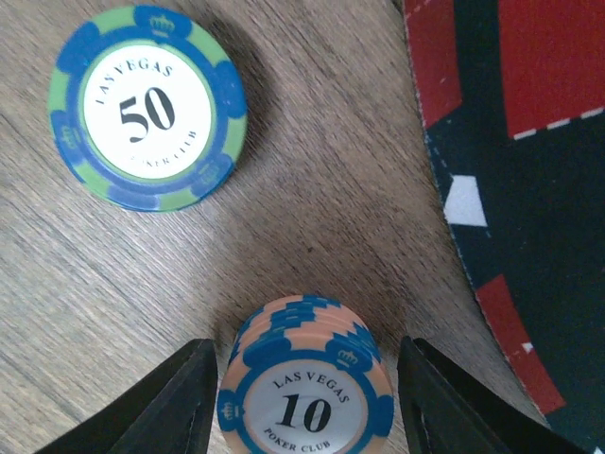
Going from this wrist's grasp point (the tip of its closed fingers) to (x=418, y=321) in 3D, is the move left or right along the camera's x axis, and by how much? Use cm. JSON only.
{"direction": "right", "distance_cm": 3.0}

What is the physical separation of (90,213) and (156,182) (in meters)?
0.029

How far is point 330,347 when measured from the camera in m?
0.077

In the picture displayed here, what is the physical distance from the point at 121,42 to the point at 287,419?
85 mm

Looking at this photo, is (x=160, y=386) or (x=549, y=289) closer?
(x=160, y=386)

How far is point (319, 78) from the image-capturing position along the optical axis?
0.276ft

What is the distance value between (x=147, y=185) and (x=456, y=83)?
2.78 inches

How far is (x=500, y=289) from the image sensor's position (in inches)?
3.66

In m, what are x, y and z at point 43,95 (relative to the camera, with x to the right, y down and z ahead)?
(-0.061, -0.031, 0.086)

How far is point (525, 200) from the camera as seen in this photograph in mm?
87

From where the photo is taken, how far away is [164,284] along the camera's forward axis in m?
0.097

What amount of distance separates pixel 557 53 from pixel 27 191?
0.421 feet

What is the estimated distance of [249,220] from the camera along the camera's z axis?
9.3 centimetres

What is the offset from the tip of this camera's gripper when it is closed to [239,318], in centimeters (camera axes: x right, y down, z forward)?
(-1.8, -1.0, 0.4)

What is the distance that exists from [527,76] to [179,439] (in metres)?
0.108

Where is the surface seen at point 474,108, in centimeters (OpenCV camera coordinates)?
(3.9, -2.7, 8.3)

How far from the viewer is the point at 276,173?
90 millimetres

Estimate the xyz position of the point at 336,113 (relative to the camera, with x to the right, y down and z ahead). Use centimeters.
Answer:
(0.8, -2.6, 8.6)

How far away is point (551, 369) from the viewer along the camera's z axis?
0.098 m

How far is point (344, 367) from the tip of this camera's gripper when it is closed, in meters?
0.019

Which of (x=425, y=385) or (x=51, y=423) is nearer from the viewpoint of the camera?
(x=425, y=385)

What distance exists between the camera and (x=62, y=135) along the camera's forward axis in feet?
0.246

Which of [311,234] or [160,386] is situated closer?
[160,386]

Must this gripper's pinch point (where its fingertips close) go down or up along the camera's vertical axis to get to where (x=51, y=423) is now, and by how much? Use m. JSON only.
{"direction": "down", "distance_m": 0.024}

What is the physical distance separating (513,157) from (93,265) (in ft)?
0.354
